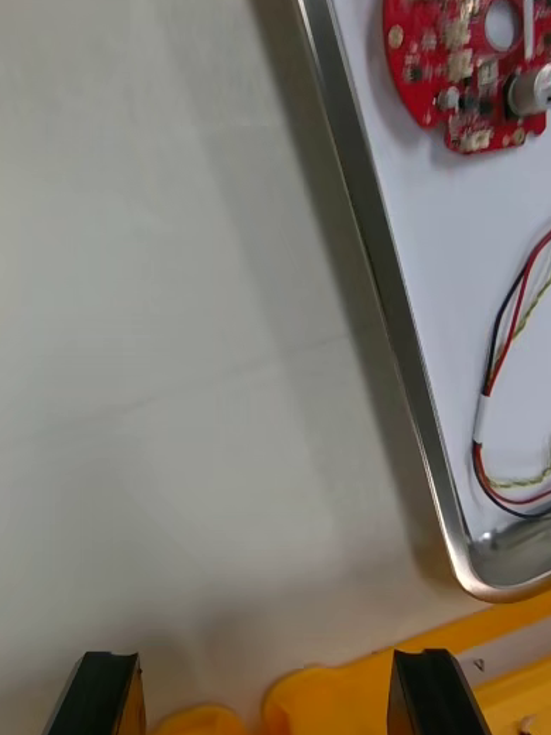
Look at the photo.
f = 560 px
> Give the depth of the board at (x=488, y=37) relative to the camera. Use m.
~0.223 m
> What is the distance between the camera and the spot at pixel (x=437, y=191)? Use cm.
~24.3 cm
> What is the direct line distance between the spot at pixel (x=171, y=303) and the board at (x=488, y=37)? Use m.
~0.162 m
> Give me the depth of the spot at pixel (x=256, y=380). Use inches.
~9.8 in
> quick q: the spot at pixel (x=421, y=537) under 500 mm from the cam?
yes
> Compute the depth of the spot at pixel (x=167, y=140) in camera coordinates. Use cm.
~21.6 cm
